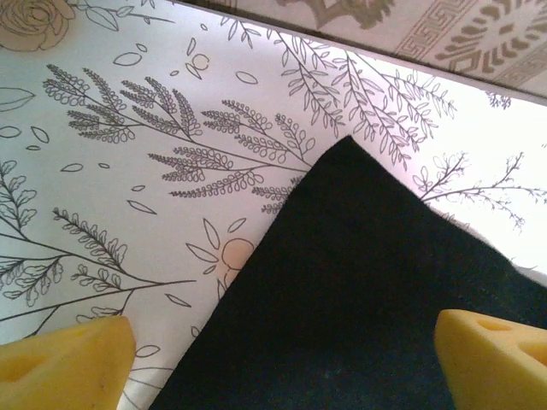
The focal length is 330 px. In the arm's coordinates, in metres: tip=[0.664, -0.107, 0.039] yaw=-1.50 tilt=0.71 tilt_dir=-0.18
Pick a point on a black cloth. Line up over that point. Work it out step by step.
Black cloth: pixel (323, 324)
Spot straight below the gripper: (276, 323)
Gap right in the picture: about 0.015 m
Gap up in the picture: about 0.000 m
Picture right, in the arm's axes = (cos(yaw), sin(yaw)) = (cos(-1.50), sin(-1.50)) = (0.071, -0.997)
Picture up, in the arm's axes = (-sin(yaw), cos(yaw)) = (0.997, 0.071)
Move = gap right * picture right + gap up * picture up = 0.015 * (0.071, -0.997) + 0.000 * (0.997, 0.071) = (0.001, -0.015) m
Goal = tip + move = (0.664, -0.107) + (0.001, -0.015) = (0.665, -0.122) m
Length of the move = sqrt(0.001^2 + (-0.015)^2) = 0.015 m
Lined up before the move (within 0.02 m)? 0.015 < 0.02, so yes
